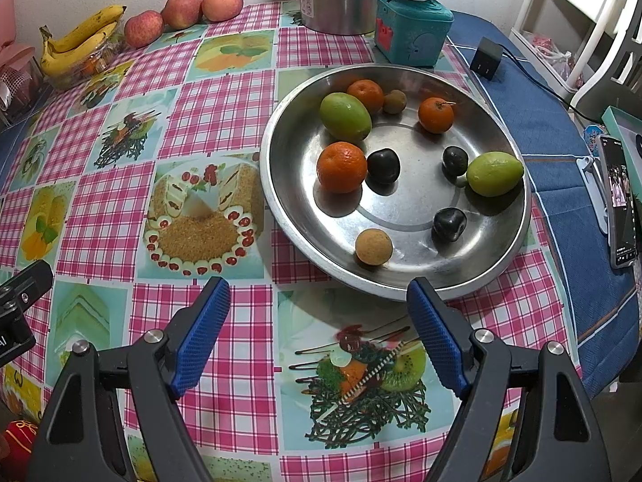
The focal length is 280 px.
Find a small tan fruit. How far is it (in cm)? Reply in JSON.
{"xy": [373, 244], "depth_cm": 18.2}
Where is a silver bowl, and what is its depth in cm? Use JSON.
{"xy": [323, 224], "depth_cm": 21.2}
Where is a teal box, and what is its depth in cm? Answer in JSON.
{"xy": [410, 30], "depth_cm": 25.2}
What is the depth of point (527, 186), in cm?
18.7
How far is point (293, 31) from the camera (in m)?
0.35
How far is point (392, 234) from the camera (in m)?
0.21
